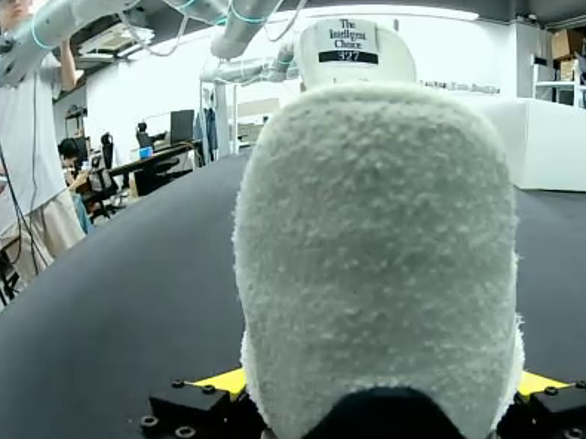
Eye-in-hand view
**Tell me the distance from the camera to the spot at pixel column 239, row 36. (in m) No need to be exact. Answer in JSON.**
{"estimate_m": 0.64}

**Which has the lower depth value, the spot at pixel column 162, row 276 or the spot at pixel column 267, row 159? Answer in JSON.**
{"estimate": "spot at pixel column 267, row 159"}

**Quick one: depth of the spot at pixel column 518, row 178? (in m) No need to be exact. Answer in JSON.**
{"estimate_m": 0.38}

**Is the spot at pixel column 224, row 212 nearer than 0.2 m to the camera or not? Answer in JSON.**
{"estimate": false}

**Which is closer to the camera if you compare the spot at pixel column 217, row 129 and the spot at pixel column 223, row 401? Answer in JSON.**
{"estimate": "spot at pixel column 223, row 401"}

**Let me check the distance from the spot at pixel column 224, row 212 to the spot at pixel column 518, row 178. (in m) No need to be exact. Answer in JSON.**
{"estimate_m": 0.43}

